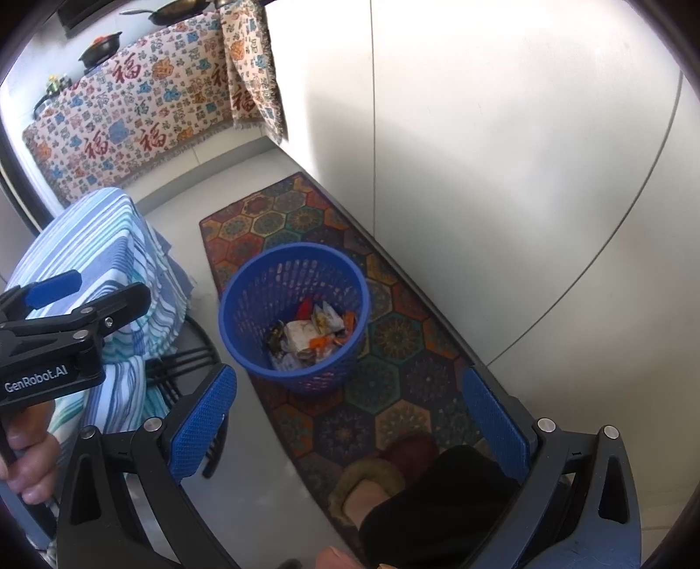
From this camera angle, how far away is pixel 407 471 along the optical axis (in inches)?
15.86

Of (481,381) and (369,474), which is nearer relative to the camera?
(481,381)

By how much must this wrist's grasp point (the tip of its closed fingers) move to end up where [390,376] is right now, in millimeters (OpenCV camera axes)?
(97, 159, 462)

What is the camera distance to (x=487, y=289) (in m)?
0.396

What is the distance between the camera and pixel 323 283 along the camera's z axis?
559 mm

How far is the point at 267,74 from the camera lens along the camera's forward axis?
638 mm

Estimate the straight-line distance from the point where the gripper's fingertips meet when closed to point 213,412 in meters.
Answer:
0.069

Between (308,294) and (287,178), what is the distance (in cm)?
66.7

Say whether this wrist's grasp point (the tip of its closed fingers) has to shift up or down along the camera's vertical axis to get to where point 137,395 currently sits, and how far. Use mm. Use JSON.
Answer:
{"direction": "down", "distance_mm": 107}

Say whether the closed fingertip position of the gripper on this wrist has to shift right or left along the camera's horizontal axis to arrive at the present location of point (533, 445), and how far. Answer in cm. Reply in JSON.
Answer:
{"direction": "right", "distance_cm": 5.2}

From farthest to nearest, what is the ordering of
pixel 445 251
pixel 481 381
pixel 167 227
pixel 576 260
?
pixel 167 227 > pixel 445 251 > pixel 576 260 > pixel 481 381

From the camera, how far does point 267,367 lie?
553 mm

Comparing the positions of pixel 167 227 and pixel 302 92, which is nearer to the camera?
pixel 302 92

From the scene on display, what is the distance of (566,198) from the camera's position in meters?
0.200

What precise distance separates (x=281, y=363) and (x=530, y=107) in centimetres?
60.7

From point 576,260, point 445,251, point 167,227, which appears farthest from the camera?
point 167,227

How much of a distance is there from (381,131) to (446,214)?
18.9 cm

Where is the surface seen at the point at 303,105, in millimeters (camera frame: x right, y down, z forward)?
(-123, -514, 620)

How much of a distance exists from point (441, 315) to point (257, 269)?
40.2 cm

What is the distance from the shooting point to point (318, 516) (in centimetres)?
42.3

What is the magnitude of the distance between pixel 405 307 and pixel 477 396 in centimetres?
60.7

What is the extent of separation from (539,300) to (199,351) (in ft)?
2.388

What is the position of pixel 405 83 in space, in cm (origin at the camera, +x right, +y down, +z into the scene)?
(8.4, -30.1, 30.4)

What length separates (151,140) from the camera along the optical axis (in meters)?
0.771

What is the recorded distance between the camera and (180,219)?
3.176ft

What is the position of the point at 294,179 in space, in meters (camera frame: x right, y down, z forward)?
(-0.218, -0.454, 1.031)

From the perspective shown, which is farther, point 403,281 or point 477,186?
point 403,281
